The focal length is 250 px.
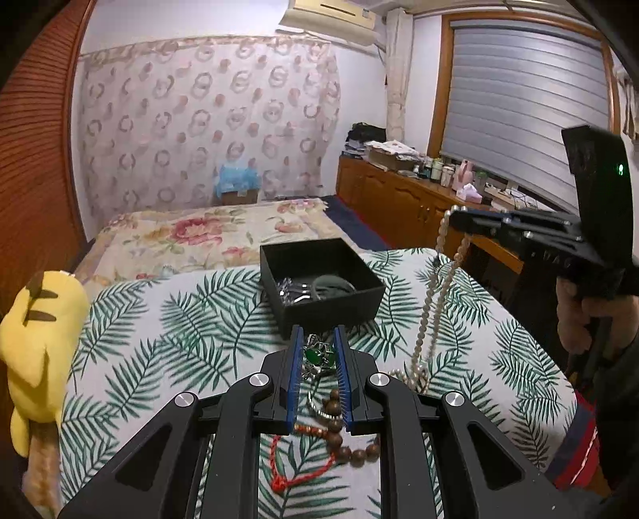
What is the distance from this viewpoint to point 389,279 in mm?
403

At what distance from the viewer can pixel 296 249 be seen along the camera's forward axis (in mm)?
356

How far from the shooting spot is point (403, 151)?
161.8cm

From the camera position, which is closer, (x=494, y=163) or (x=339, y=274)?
(x=339, y=274)

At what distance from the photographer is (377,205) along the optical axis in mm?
1885

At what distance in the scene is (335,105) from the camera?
1.878 meters

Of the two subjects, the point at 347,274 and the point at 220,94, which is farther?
the point at 220,94

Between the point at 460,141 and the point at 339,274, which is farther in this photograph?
the point at 460,141

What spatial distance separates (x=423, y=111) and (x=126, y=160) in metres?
2.525

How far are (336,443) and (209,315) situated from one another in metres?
0.214

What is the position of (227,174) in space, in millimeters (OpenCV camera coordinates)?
(-775, -819, 1848)

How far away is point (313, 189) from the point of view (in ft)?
7.368

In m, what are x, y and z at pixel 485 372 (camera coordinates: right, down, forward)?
(0.221, 0.134, 0.251)

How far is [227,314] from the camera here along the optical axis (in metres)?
0.296

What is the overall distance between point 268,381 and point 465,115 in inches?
85.30

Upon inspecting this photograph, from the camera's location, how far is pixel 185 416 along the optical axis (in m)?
0.056

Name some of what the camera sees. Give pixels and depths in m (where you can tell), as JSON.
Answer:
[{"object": "wooden cabinet", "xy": [403, 203], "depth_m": 1.623}, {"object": "brown wooden bead bracelet", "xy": [347, 443]}, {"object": "black box", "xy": [321, 279], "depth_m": 0.344}, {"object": "silver bangle", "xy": [319, 407]}, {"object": "green stone", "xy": [317, 356]}, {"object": "bed", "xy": [208, 236], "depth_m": 1.043}]

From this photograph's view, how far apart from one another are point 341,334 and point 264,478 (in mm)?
155
